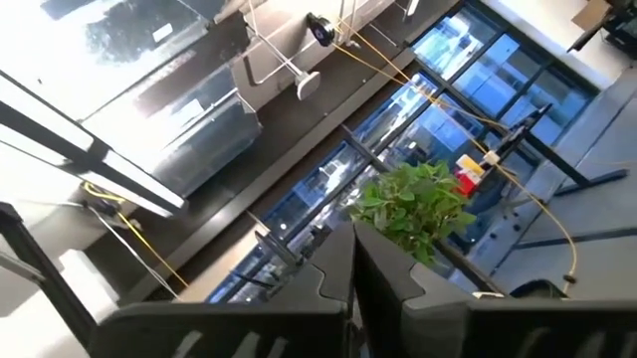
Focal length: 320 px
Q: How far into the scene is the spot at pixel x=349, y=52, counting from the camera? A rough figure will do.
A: 4.5 metres
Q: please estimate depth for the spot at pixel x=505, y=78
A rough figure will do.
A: 4.7 metres
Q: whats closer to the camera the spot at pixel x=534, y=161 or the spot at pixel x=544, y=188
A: The spot at pixel x=544, y=188
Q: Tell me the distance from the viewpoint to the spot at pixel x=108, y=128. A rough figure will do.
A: 2.2 metres
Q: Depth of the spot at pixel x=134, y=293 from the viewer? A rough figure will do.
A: 3.4 metres
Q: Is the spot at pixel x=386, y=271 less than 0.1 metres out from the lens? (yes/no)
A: Yes
